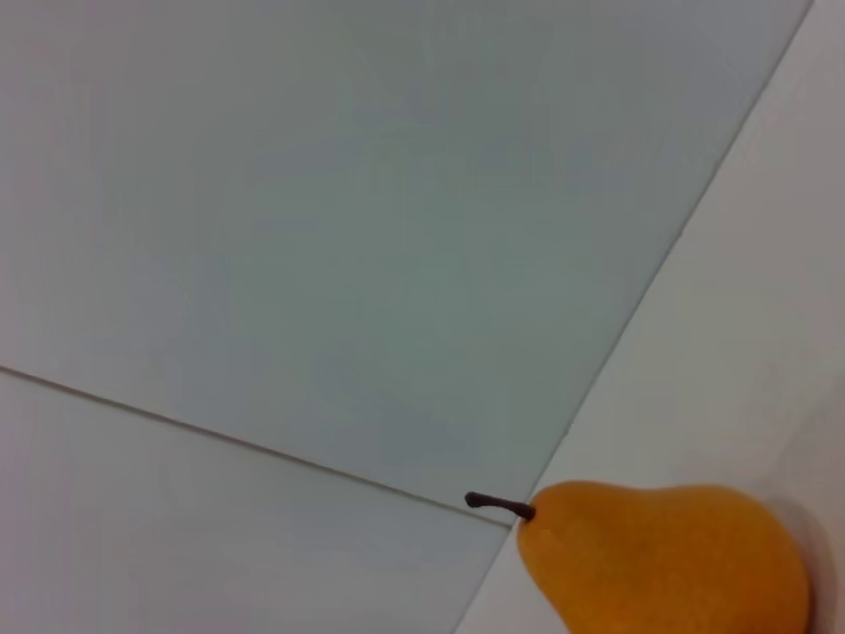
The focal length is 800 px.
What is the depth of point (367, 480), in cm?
47.9
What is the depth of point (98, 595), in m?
0.523
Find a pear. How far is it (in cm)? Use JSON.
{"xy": [667, 556], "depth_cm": 21.3}
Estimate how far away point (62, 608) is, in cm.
52.9
